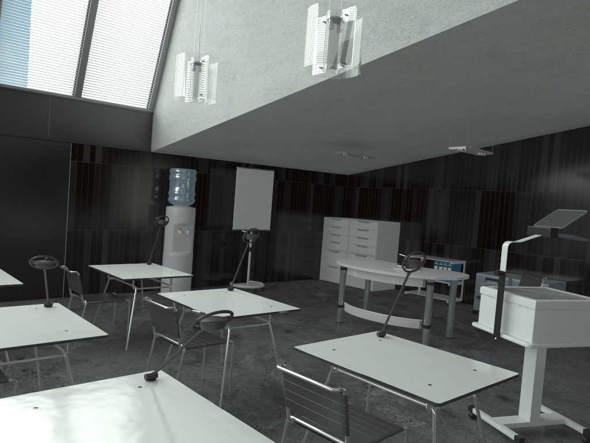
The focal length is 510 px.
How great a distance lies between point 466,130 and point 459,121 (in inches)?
18.6

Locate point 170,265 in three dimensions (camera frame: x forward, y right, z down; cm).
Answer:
(707, -172, 60)

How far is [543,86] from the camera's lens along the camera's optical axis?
498 centimetres

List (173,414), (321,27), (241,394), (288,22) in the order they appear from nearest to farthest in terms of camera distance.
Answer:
1. (173,414)
2. (321,27)
3. (241,394)
4. (288,22)

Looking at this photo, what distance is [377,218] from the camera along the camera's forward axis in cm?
923

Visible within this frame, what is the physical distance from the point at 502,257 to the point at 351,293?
504 cm

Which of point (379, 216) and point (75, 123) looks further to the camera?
point (379, 216)

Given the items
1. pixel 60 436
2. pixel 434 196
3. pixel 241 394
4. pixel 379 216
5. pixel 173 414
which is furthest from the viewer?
pixel 379 216

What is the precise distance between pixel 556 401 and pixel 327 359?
247cm

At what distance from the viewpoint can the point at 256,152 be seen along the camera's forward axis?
7.47 m

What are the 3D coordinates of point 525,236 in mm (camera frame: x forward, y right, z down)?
(7202, 3244, 215)

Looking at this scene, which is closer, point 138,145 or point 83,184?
point 83,184

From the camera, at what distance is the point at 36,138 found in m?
6.19

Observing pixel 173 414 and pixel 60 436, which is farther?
pixel 173 414

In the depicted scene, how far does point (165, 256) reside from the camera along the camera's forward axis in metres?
7.11

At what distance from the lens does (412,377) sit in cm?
236

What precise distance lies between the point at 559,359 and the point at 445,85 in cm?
297

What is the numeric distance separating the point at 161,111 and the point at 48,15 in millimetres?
1713

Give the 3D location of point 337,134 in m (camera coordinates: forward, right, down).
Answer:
(6.56, 0.54, -1.12)

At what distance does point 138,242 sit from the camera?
7147 millimetres

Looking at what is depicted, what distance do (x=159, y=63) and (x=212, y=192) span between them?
2.01 meters

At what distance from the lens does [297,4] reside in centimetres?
494

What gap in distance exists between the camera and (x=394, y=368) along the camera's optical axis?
2.48m
